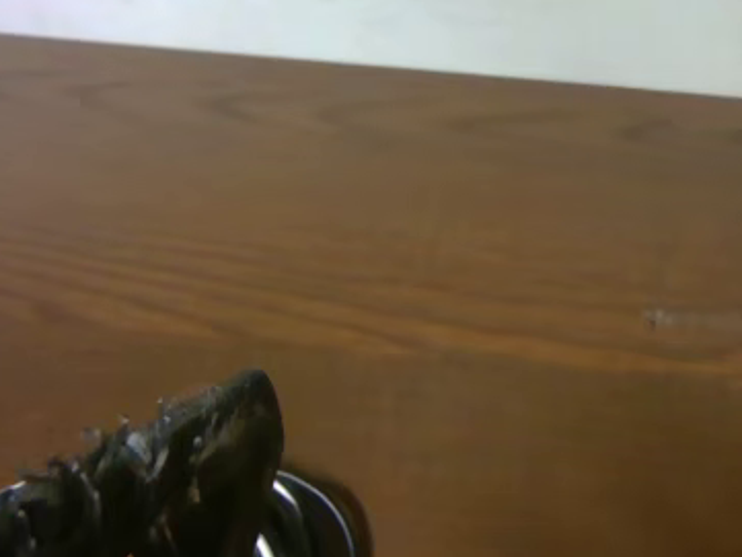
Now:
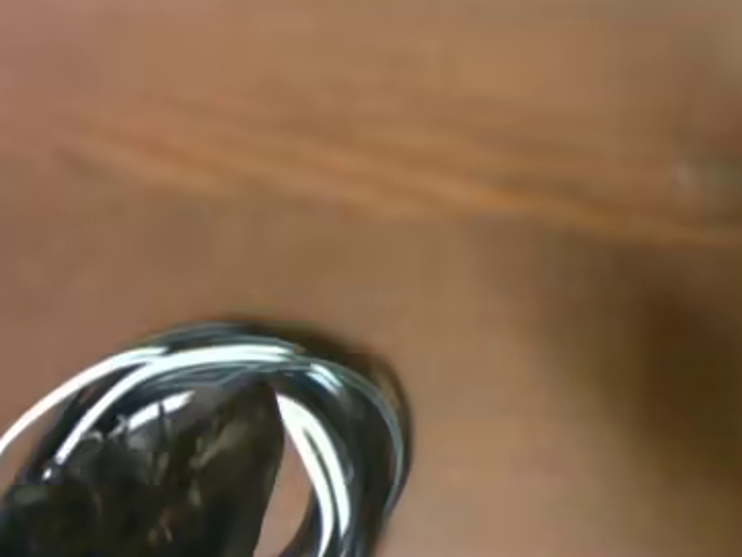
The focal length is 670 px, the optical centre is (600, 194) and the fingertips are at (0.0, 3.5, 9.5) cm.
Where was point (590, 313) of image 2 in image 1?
[568, 435]
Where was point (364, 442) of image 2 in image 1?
out of view
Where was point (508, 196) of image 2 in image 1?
[488, 337]
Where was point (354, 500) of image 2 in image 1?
out of view
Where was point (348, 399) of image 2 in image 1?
[305, 516]
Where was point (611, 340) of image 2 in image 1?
[590, 459]
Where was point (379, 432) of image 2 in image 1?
[334, 551]
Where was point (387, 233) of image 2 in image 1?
[363, 369]
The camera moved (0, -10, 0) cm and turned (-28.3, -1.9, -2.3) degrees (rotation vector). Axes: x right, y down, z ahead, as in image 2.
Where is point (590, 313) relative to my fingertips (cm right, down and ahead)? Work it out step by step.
Match in image 1: (568, 435)
Lens distortion: small
With the camera's turn undone = (568, 435) rotated by (28.3, 1.9, 2.3) degrees = (589, 93)
Parallax in y = 93 - 313 = -220 px
Pixels from centre = 93 - 194 = -101 px
Depth = (focal length × move down - pixels from centre × move ahead) / parallax = (670 × (-10) - (-101) × 0) / (-220) = (-6700 - 0) / (-220) = -6700 / (-220) = 30.5 cm
Right of the camera = (x - centre x) × depth / focal length = (590 - 600) × 30.5 / 670 = -0.5 cm
Down from the camera = (y - centre y) × depth / focal length = (313 - 194) × 30.5 / 670 = 5.4 cm
From the fingertips = (right, down, depth) - fingertips = (-0.5, 5.4, 30.5) - (0.0, 3.5, 9.5) = (-0.5, 1.9, 21.0) cm
If I closed now, would that point be between the fingertips? no
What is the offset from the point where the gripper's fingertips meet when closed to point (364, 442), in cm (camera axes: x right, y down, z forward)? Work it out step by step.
Match in image 1: out of view, so can't triangulate
Depth by eye ≈ 26.5 cm
Right of the camera = (x - centre x) × depth / focal length = (364 - 600) × 26.5 / 670 = -9.3 cm
Down from the camera = (y - centre y) × depth / focal length = (442 - 194) × 26.5 / 670 = 9.8 cm
From the fingertips = (right, down, depth) - fingertips = (-9.3, 9.8, 26.5) - (0.0, 3.5, 9.5) = (-9.3, 6.3, 17.0) cm
If I closed now, would that point be between the fingertips? no
